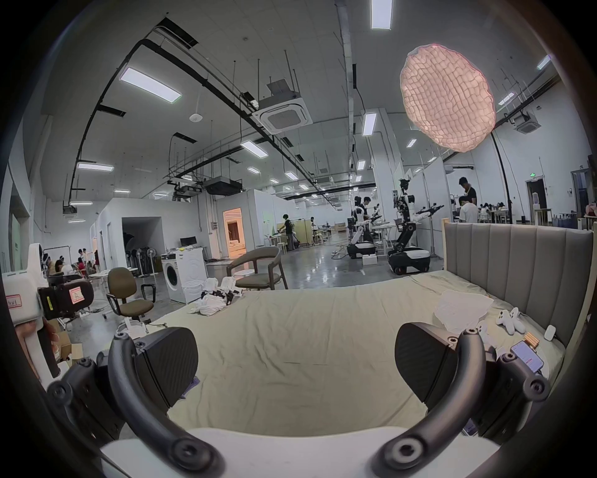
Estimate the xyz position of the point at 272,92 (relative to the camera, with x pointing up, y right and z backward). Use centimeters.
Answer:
(442.9, -78.1, -411.8)

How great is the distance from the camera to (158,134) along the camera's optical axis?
14.563 feet

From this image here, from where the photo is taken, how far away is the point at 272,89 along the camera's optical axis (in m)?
4.01

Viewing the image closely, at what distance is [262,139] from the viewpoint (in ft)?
15.25

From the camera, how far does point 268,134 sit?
4.71 meters

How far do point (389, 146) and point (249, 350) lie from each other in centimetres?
711.2

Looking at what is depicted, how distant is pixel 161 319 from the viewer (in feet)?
2.87

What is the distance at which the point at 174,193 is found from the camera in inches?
261.78

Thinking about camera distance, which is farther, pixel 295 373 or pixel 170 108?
pixel 170 108

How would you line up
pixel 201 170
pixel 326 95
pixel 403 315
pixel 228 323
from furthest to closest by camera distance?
pixel 201 170
pixel 326 95
pixel 228 323
pixel 403 315

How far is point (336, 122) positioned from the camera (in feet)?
19.77

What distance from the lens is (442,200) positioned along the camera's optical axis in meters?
2.27

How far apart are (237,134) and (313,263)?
5753 millimetres

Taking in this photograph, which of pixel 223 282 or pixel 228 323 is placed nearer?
pixel 228 323

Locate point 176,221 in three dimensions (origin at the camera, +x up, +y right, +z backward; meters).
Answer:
(0.790, -5.482, -6.695)

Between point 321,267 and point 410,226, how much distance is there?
7.461 ft

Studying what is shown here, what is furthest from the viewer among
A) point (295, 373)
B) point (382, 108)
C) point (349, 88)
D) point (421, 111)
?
point (382, 108)

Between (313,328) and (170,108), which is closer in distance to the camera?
(313,328)

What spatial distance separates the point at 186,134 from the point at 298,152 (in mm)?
5197

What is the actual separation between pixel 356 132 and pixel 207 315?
7.82 meters

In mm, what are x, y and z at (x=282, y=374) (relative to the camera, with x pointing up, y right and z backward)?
(-433, -52, -459)

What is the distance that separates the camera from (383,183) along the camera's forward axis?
224.07 inches

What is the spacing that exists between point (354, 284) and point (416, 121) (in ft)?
7.59
